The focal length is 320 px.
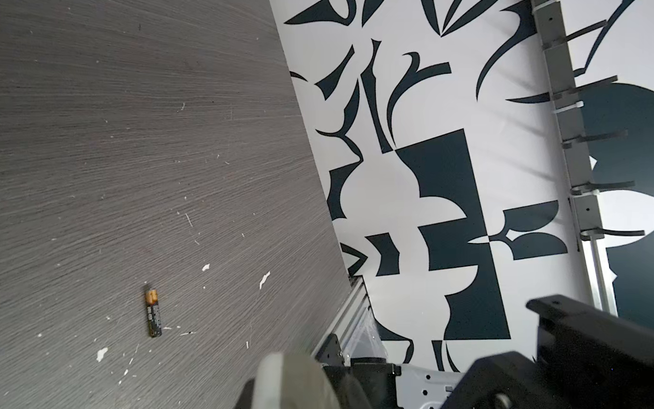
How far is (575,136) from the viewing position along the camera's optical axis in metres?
0.565

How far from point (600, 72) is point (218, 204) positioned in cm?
62.6

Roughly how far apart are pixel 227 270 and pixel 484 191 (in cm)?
51.1

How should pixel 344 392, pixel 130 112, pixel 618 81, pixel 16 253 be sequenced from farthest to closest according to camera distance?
pixel 618 81 → pixel 130 112 → pixel 16 253 → pixel 344 392

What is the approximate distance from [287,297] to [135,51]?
37.3cm

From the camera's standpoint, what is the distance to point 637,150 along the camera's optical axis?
564mm

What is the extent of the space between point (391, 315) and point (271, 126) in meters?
0.508

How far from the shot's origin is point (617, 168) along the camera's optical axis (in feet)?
1.891

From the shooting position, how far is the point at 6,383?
19.8 cm

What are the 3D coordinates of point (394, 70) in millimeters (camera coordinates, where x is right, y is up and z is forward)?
(132, 250, 669)

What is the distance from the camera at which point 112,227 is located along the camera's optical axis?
0.283 metres

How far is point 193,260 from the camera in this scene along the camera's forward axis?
1.178ft

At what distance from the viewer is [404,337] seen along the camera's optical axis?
789 millimetres

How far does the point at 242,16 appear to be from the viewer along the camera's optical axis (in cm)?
56.2

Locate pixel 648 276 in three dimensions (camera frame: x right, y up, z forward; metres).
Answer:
(0.542, -0.117, 0.593)

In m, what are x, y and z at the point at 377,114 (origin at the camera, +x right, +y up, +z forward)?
(0.103, 0.177, 0.699)

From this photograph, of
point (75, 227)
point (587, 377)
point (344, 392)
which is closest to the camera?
point (344, 392)

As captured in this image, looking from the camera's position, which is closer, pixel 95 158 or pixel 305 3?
pixel 95 158

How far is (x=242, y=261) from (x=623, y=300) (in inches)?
26.33

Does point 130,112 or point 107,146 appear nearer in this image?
point 107,146

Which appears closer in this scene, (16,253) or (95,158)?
(16,253)

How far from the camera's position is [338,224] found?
30.98 inches

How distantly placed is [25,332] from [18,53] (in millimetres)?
208
